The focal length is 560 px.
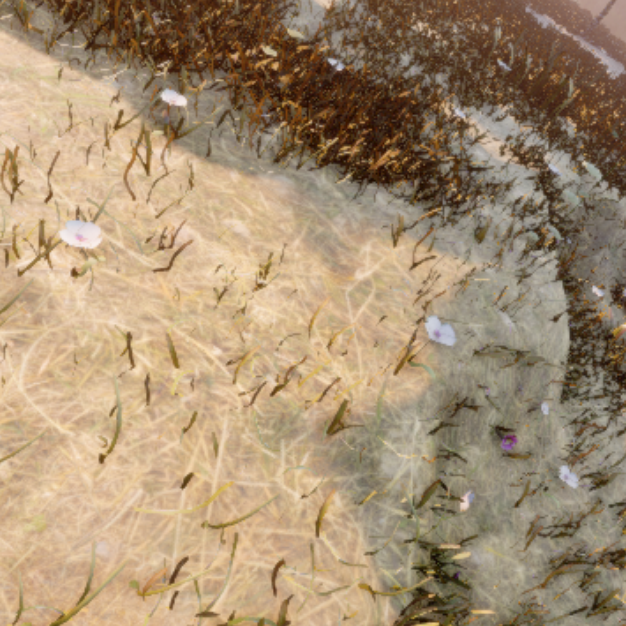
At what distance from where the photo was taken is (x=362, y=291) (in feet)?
14.5

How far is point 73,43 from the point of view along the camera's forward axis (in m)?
4.98

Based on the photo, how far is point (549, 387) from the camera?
17.5 feet

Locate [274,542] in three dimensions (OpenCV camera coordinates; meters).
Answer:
(-0.18, 1.17, 2.87)

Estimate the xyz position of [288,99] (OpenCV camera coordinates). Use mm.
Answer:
(-205, -2078, 5628)

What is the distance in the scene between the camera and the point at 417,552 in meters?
3.17

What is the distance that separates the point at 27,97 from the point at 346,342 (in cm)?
288

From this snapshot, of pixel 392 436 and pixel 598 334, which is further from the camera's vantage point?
pixel 598 334

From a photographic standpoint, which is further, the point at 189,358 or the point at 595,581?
the point at 595,581

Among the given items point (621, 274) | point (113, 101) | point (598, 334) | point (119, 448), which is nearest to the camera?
point (119, 448)

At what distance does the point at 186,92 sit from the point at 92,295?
2.64 m

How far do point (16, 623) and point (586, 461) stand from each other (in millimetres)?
5592

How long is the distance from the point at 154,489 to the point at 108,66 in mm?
3790

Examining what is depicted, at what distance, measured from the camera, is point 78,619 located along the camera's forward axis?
240 cm

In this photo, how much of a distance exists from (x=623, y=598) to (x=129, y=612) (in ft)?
13.6

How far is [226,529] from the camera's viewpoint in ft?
8.48

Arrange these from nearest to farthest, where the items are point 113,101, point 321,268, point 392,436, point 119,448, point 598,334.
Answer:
point 119,448 < point 392,436 < point 321,268 < point 113,101 < point 598,334

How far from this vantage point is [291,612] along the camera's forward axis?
2.71 m

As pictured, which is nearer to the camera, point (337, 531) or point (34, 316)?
point (337, 531)

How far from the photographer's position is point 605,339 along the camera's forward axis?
315 inches

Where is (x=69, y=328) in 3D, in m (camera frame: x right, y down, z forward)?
(-1.30, 0.09, 3.24)

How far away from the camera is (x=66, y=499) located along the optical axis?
2659mm

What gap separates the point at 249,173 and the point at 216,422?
2419 millimetres
